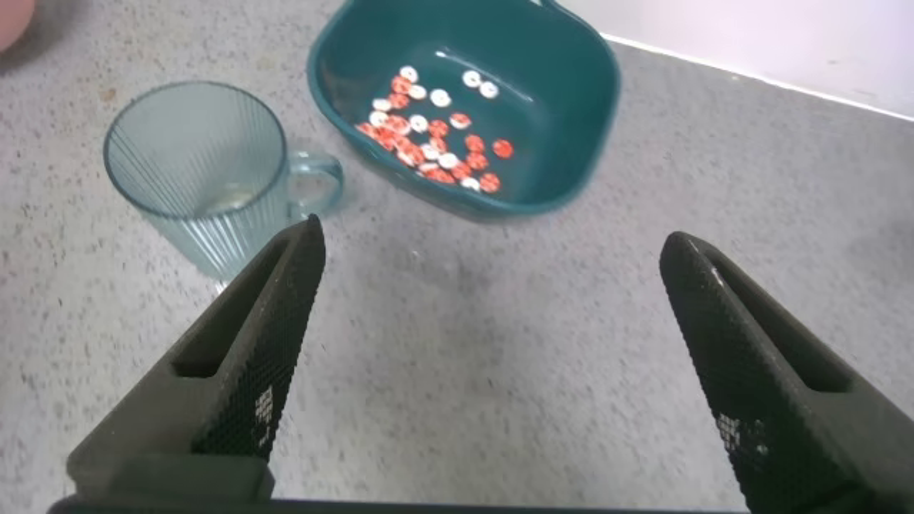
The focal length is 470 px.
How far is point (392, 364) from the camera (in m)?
0.319
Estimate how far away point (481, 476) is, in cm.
30.2
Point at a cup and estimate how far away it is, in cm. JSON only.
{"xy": [204, 170], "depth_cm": 31.2}
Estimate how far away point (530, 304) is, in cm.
36.1
